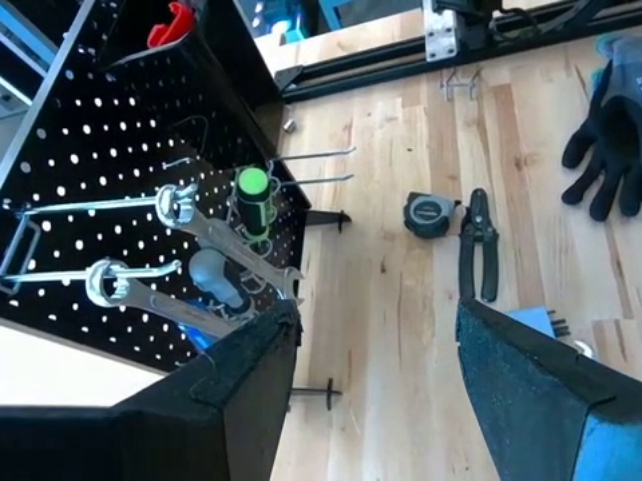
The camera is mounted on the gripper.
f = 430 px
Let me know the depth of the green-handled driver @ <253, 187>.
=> ~32 centimeters.
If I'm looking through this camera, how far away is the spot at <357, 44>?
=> ~84 centimeters.
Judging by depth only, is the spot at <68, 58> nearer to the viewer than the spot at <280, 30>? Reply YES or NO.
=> YES.
